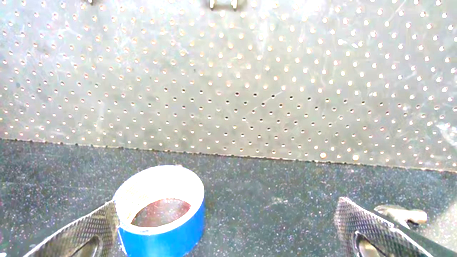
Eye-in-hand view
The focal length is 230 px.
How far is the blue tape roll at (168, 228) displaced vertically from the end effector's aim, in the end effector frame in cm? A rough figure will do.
Down 10 cm.
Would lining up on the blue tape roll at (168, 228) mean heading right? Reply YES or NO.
NO.
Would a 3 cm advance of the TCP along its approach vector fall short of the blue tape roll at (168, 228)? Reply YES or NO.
YES.
